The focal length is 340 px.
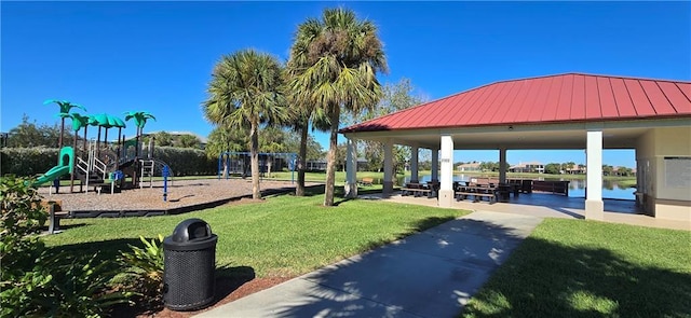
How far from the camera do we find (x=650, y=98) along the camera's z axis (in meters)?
11.0

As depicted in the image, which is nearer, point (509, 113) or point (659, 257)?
point (659, 257)

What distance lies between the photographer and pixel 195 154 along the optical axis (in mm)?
36406

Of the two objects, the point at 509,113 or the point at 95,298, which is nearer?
the point at 95,298

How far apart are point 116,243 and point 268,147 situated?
38.0 meters

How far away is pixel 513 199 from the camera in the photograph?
1625cm

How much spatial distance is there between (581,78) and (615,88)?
7.35ft

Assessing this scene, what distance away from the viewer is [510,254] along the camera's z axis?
21.0 ft

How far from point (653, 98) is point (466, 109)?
589 cm

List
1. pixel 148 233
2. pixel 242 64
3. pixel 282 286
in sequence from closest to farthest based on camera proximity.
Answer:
pixel 282 286 → pixel 148 233 → pixel 242 64

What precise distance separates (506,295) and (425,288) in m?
1.02

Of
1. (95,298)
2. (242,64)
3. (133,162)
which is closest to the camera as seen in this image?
(95,298)

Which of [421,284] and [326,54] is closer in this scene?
[421,284]

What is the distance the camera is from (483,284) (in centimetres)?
486

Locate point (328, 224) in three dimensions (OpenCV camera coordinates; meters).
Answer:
(-0.45, 1.75, 9.11)

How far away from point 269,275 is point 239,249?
169 cm

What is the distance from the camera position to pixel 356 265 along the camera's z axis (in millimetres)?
5664

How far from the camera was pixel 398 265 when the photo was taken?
5.70 metres

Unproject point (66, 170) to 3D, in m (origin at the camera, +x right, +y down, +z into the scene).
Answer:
(-12.31, 0.52, 15.10)

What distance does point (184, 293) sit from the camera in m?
3.90

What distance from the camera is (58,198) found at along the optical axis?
13016 millimetres

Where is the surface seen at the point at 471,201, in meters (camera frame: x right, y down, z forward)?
(5.61, 1.88, 15.28)

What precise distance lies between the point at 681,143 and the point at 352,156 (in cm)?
1155
